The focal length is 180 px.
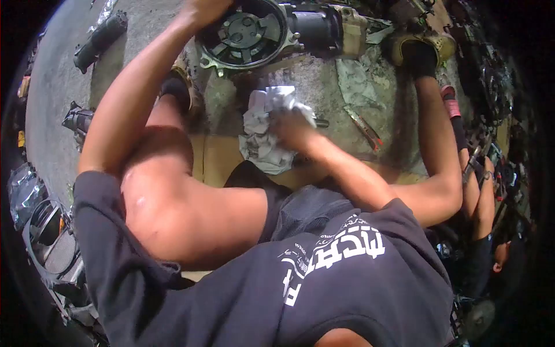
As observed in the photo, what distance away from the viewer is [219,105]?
1.552 ft

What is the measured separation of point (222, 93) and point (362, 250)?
502 mm

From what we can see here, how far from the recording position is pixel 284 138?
16.54 inches

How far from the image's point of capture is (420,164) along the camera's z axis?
1.652 ft

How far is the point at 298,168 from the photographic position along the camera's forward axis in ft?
1.991

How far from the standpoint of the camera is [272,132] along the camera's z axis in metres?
0.445

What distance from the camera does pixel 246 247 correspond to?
0.242 m

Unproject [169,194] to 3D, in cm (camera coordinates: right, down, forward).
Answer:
(-9.9, 1.6, 15.3)

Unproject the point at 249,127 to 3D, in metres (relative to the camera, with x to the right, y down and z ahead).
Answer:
(-0.058, -0.137, 0.466)

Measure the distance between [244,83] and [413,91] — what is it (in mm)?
562

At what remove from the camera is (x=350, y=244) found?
0.199 metres

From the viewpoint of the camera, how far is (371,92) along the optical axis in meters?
0.425

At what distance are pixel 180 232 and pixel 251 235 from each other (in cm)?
13.7

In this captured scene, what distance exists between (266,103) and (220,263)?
39.1 cm

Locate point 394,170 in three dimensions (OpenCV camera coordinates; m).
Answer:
(0.425, -0.027, 0.510)

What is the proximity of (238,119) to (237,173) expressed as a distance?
158mm

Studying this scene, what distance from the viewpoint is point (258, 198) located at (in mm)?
330
